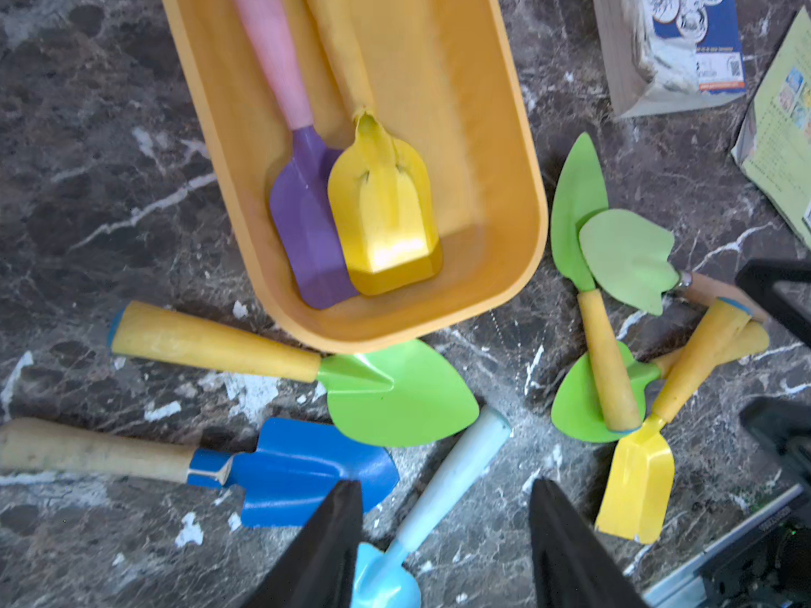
Is the gripper to the right or left of the yellow-orange storage box located at column 506, row 134 in the image?
left
If the yellow-orange storage box located at column 506, row 134 stays put, which way does the purple shovel located at column 307, row 230 go to reach it, right or left?
right
Tell me whether the purple shovel located at column 307, row 230 needs to go down or up in the image to reach the yellow-orange storage box located at column 506, row 134.
up
Does the yellow shovel located at column 387, row 219 sit left of your fingertips?
Yes
Quick check: if the gripper pushes 8 inches straight ahead, do the fingertips go beyond the yellow shovel located at column 387, row 219?
Yes
Would a 13 inches forward shift leave the gripper's fingertips short of the purple shovel located at column 307, row 230?
No
